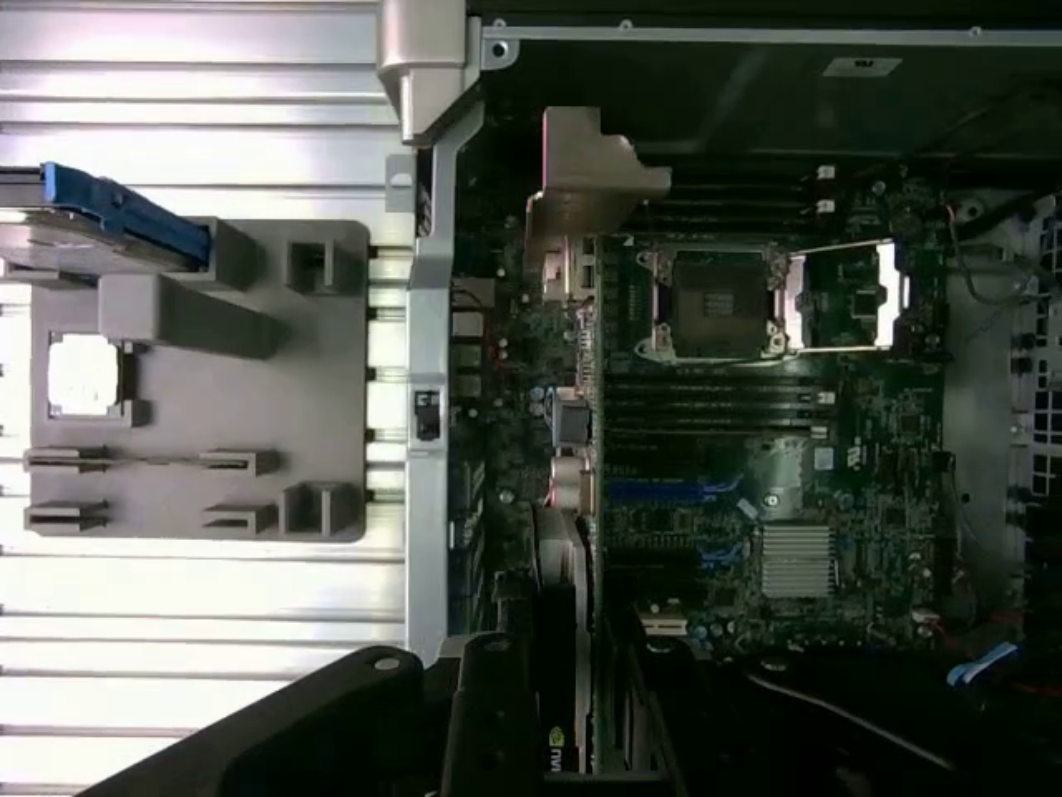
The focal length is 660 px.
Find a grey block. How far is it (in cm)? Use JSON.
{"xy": [145, 308], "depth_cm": 28.1}
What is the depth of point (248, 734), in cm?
8.1
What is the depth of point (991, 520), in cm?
42.0
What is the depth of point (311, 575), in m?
0.430
